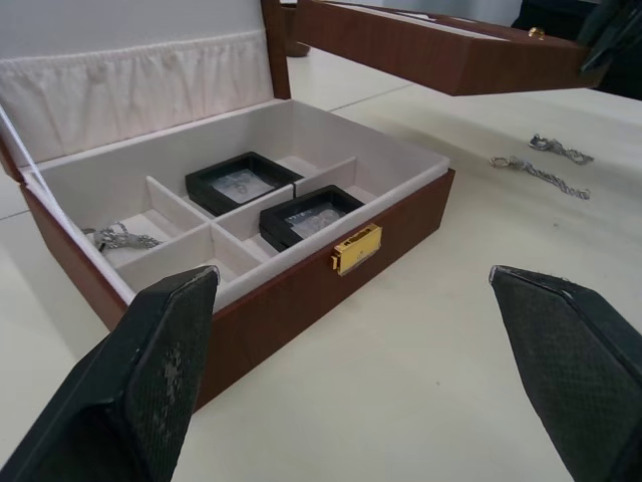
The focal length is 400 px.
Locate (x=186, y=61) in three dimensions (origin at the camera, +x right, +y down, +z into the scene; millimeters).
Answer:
(-102, -134, 299)

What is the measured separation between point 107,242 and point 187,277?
20.2 cm

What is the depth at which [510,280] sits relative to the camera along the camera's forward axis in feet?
0.30

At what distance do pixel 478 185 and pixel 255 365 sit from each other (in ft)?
0.89

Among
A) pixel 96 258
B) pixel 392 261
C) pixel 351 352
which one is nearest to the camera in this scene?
pixel 96 258

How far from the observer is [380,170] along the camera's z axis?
317 millimetres

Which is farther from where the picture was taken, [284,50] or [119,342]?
[284,50]

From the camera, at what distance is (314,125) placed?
0.35 m

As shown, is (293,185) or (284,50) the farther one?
(284,50)

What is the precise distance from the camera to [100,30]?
0.26 m

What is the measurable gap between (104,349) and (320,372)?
0.494 ft

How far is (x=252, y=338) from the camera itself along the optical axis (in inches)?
7.36

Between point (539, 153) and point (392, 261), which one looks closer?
point (392, 261)

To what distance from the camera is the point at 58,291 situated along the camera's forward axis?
0.23 meters

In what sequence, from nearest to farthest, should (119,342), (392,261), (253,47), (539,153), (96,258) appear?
(119,342), (96,258), (392,261), (253,47), (539,153)

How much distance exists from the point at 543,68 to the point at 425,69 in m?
0.09

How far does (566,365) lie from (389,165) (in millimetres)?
250

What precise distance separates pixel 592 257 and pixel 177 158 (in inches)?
12.37

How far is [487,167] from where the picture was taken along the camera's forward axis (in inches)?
15.61

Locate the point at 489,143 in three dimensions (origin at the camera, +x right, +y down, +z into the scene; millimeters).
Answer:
(191, -109, 447)

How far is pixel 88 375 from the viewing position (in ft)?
0.19

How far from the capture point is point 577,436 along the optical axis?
6.9 centimetres

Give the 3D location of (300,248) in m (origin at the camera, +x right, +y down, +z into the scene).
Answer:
(-0.010, 0.004, 0.188)
